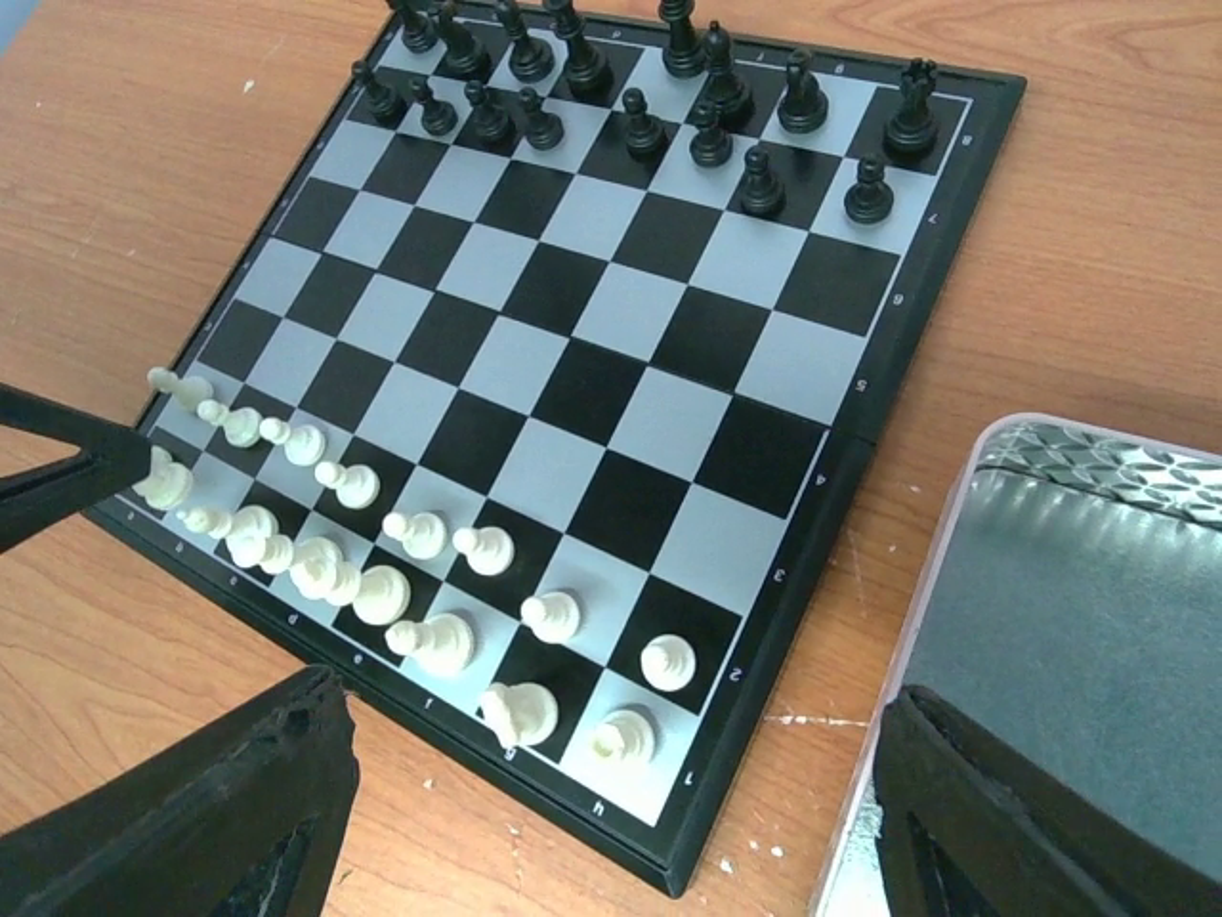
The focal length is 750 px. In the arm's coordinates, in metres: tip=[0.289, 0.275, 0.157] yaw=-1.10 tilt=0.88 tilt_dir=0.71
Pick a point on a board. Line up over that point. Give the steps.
Board: pixel (625, 371)
Where the gripper would land: (748, 724)
Error right in the picture: about -0.034 m
Error up in the picture: about 0.114 m
Picture right, in the arm's axes = (cos(yaw), sin(yaw)) = (cos(-1.10), sin(-1.10)) = (0.454, -0.891)
Picture up, in the arm's axes = (-sin(yaw), cos(yaw)) = (0.891, 0.454)
Move = error right * picture right + error up * picture up = -0.034 * (0.454, -0.891) + 0.114 * (0.891, 0.454) = (0.086, 0.082) m
Target = tip + move = (0.289, 0.275) + (0.086, 0.082) = (0.375, 0.357) m
Length of the move = sqrt(0.086^2 + 0.082^2) = 0.119 m
Lined up to begin with (within 0.02 m)? 0.119 >= 0.02, so no
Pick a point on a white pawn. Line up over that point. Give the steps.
White pawn: pixel (485, 545)
Where the gripper would land: (748, 724)
Error right in the picture: about -0.078 m
Error up in the picture: about 0.053 m
Picture right, in the arm's axes = (cos(yaw), sin(yaw)) = (cos(-1.10), sin(-1.10)) = (0.454, -0.891)
Picture up, in the arm's axes = (-sin(yaw), cos(yaw)) = (0.891, 0.454)
Move = error right * picture right + error up * picture up = -0.078 * (0.454, -0.891) + 0.053 * (0.891, 0.454) = (0.012, 0.094) m
Target = tip + move = (0.289, 0.275) + (0.012, 0.094) = (0.301, 0.369) m
Length of the move = sqrt(0.012^2 + 0.094^2) = 0.095 m
Lined up to begin with (within 0.02 m)? 0.095 >= 0.02, so no
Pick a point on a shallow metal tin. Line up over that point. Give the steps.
Shallow metal tin: pixel (1066, 606)
Where the gripper would land: (748, 724)
Error right in the picture: about 0.091 m
Error up in the picture: about 0.030 m
Picture right, in the arm's axes = (cos(yaw), sin(yaw)) = (cos(-1.10), sin(-1.10)) = (0.454, -0.891)
Picture up, in the arm's axes = (-sin(yaw), cos(yaw)) = (0.891, 0.454)
Move = error right * picture right + error up * picture up = 0.091 * (0.454, -0.891) + 0.030 * (0.891, 0.454) = (0.068, -0.067) m
Target = tip + move = (0.289, 0.275) + (0.068, -0.067) = (0.357, 0.208) m
Length of the move = sqrt(0.068^2 + (-0.067)^2) = 0.095 m
Lined up to begin with (within 0.02 m)? 0.095 >= 0.02, so no
